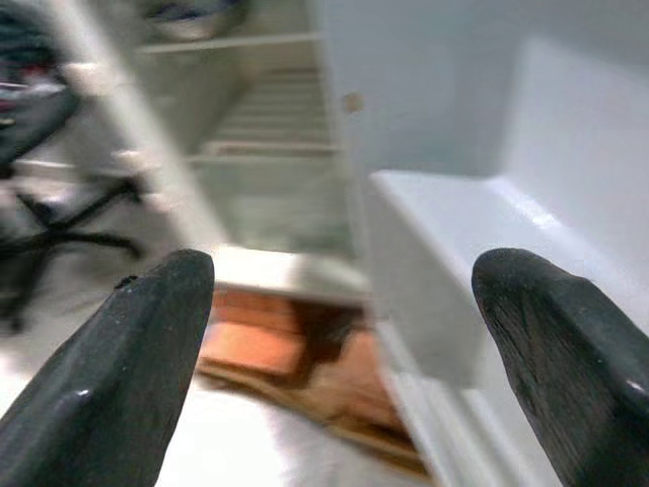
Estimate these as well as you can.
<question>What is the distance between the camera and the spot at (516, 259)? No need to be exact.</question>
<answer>I'd estimate 9 cm.</answer>
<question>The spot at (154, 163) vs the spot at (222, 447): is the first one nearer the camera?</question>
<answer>Yes</answer>
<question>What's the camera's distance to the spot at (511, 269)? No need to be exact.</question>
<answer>Somewhere near 8 cm.</answer>
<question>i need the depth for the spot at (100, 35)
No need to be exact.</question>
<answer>I'd estimate 51 cm.</answer>
